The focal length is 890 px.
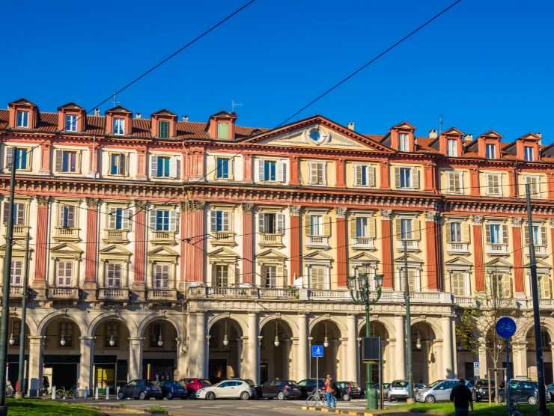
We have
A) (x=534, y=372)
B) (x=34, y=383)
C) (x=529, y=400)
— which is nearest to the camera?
(x=529, y=400)

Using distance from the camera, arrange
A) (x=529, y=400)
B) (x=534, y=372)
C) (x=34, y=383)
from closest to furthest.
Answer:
(x=529, y=400) < (x=34, y=383) < (x=534, y=372)

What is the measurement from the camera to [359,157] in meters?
70.8

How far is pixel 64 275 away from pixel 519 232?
1454 inches

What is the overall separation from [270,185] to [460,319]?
1831 centimetres

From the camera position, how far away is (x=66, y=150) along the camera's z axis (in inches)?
2628

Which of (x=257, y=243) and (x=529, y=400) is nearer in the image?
(x=529, y=400)

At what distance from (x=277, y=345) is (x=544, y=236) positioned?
83.7 feet

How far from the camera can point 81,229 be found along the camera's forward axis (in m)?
66.1

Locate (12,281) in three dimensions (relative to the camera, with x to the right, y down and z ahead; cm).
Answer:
(-1909, 532, 6456)

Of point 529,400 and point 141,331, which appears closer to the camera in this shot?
point 529,400

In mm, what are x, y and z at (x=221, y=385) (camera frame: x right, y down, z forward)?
(-3559, 11345, 57094)

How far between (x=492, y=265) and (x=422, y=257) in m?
6.49

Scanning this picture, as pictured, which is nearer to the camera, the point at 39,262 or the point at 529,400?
the point at 529,400

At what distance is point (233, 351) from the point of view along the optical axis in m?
69.1

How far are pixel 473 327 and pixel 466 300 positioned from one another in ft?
8.73

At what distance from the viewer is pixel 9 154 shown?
65.4 m

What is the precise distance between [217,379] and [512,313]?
2405 cm

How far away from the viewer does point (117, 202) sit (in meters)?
66.9

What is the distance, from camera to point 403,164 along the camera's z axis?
7212 cm

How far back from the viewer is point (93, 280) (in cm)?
6550

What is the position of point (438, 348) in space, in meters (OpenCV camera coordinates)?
(12.23, 10.64, 67.81)

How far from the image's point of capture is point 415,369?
234 ft
